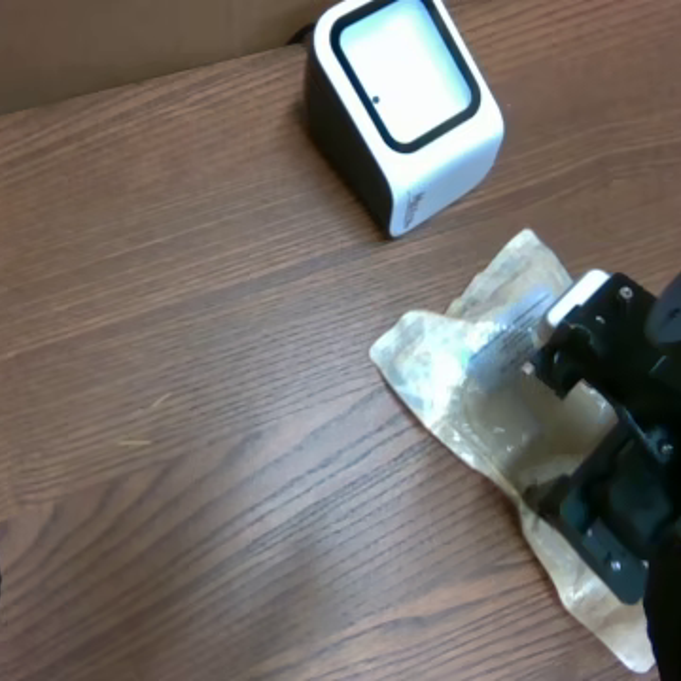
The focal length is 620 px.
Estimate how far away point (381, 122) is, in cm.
34.8
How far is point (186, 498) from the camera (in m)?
0.350
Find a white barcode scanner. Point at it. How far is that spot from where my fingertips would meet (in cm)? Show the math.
Where the fingertips would meet: at (307, 559), depth ≈ 9.5 cm
White barcode scanner: at (405, 120), depth ≈ 35.2 cm
Ahead = object depth − fingertip depth = 35.2 − 9.5 = 25.7 cm
Right of the fingertips ≈ 5.4 cm
Down from the fingertips ≈ -16.1 cm
Total distance = √(ahead² + right² + down²) = √(25.7² + 5.4² + (-16.1)²) = 30.8 cm
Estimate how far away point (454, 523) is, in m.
0.361
